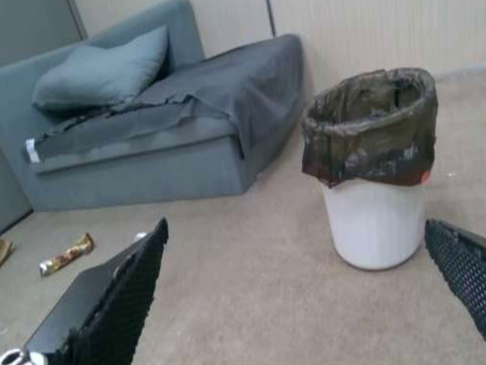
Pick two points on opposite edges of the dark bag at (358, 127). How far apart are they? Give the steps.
Physical size ~ 23.8 cm
Edge pixels: (303, 128), (435, 126)
Size in the image = sqrt((435 - 303)**2 + (128 - 126)**2) = 132 px
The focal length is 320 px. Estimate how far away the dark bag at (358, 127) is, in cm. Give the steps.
Depth = focal length * physical size / size in the image = 320 * 23.8 / 132 = 57.7 cm
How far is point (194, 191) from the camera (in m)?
1.267
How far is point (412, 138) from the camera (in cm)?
55.0
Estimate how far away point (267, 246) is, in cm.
88.8
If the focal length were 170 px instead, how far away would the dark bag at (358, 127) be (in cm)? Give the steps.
Depth = focal length * physical size / size in the image = 170 * 23.8 / 132 = 30.7 cm
